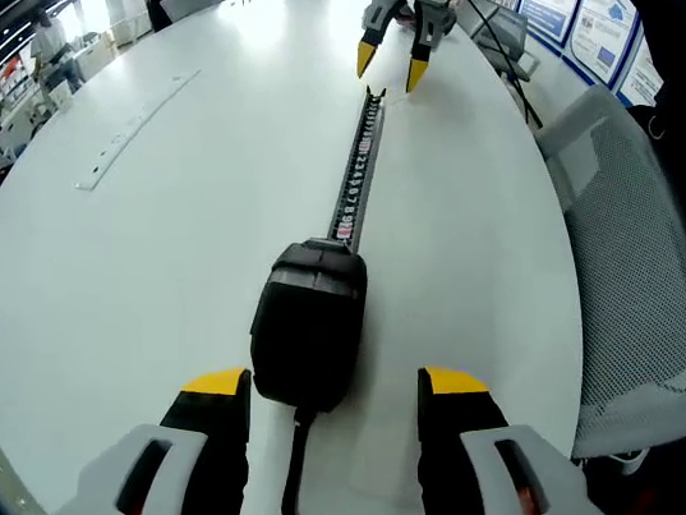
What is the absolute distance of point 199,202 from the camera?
8.99 inches

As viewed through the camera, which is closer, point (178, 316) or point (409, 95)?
point (178, 316)

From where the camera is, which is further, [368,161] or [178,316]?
[368,161]

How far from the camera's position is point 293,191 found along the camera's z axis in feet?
0.784

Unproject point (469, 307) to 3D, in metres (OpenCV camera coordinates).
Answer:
(0.103, 0.042, 0.200)

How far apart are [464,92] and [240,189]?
390 millimetres

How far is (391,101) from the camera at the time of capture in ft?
1.050

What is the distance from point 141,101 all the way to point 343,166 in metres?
0.423

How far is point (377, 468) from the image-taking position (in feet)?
0.478

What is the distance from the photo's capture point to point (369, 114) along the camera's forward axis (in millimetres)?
280

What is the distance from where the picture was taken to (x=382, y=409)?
16.6 cm

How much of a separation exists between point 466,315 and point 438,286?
3.4 centimetres

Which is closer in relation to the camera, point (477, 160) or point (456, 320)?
point (456, 320)

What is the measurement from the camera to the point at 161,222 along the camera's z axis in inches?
8.53

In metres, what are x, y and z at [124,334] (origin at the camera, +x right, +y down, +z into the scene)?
(-0.188, 0.069, 0.168)

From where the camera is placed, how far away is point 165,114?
29.9 cm

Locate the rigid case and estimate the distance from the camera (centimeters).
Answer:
(312, 332), 9.7 centimeters

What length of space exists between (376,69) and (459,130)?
0.622ft
